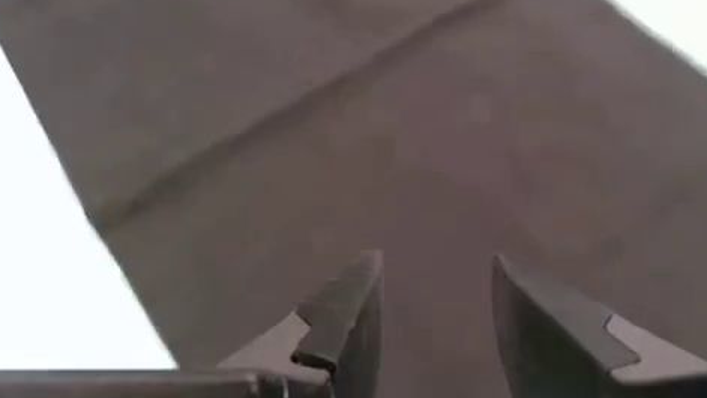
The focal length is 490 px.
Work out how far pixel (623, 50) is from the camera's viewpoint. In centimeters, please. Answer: Depth: 20.1 cm.
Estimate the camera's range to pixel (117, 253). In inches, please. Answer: It's about 7.3 in away.
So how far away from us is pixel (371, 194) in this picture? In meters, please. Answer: Approximately 0.182 m.
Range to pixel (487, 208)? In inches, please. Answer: 6.9 in, roughly.
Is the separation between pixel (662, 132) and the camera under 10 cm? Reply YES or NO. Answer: NO
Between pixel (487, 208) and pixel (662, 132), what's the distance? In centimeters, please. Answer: Close to 8.0 cm.
